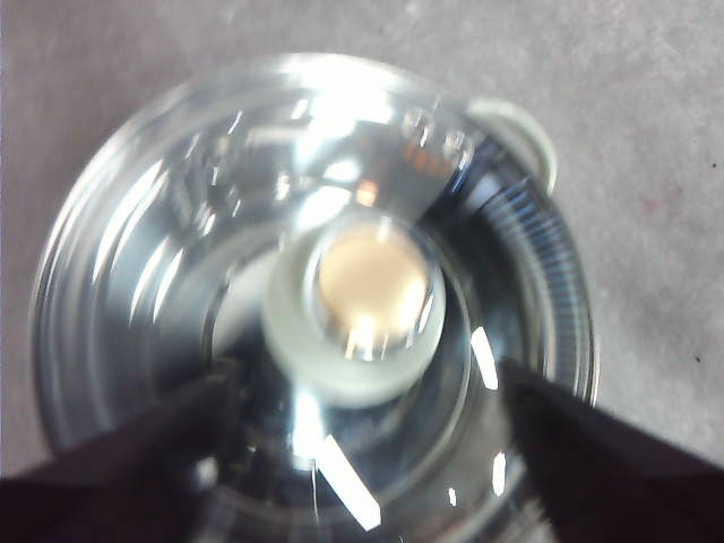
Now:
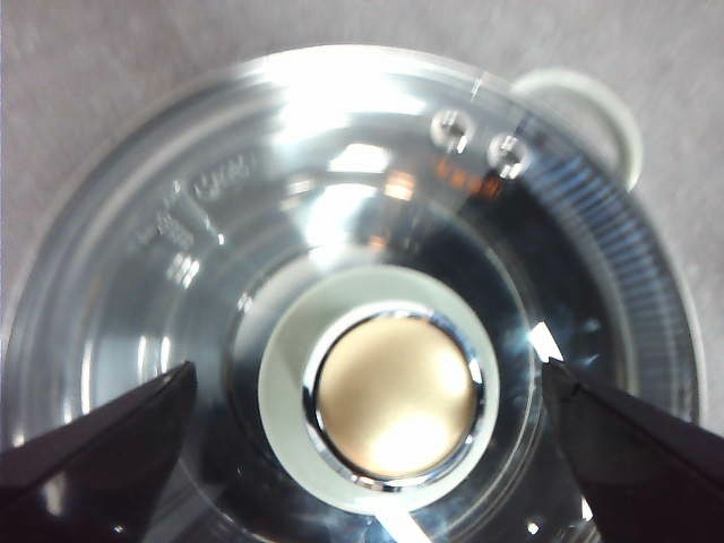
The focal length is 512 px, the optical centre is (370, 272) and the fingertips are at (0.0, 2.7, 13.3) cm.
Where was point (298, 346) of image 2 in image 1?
[297, 261]
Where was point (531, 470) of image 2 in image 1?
[461, 451]
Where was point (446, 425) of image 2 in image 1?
[406, 313]
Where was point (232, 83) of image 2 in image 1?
[255, 71]
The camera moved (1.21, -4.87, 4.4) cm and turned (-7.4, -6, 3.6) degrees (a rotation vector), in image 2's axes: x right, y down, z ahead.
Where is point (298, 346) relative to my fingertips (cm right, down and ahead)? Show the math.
In image 1: (297, 261)
Lens distortion: small
Without the rotation = (297, 261) rotated by (7.4, 6, -3.6) degrees = (348, 198)
Shift in y = 198 - 346 = -148 px
Pixels from centre = 198 - 272 = -74 px
Depth = (focal length * move down - pixels from centre * move ahead) / shift = (512 * (-4.87) - (-74) * 4.4) / (-148) = (-2493.44 - (-325.6)) / (-148) = -2167.84 / (-148) = 14.6 cm
Right of the camera = (x - centre x) * depth / focal length = (298 - 370) * 14.6 / 512 = -2.1 cm
Down from the camera = (y - centre y) * depth / focal length = (346 - 272) * 14.6 / 512 = 2.1 cm
From the fingertips = (right, down, depth) - fingertips = (-2.1, 2.1, 14.6) - (0.0, 2.7, 13.3) = (-2.1, -0.6, 1.3) cm
Between the fingers? maybe
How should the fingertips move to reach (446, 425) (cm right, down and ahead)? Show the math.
In image 1: (406, 313)
Lens distortion: small
Without the rotation = (406, 313) rotated by (7.4, 6, -3.6) degrees = (461, 243)
Shift in y = 243 - 425 = -182 px
Pixels from centre = 243 - 272 = -29 px
Depth = (focal length * move down - pixels from centre * move ahead) / shift = (512 * (-4.87) - (-29) * 4.4) / (-182) = (-2493.44 - (-127.6)) / (-182) = -2365.84 / (-182) = 13.0 cm
Right of the camera = (x - centre x) * depth / focal length = (446 - 370) * 13.0 / 512 = 1.9 cm
Down from the camera = (y - centre y) * depth / focal length = (425 - 272) * 13.0 / 512 = 3.9 cm
From the fingertips = (right, down, depth) - fingertips = (1.9, 3.9, 13.0) - (0.0, 2.7, 13.3) = (1.9, 1.2, -0.3) cm
Between the fingers? maybe
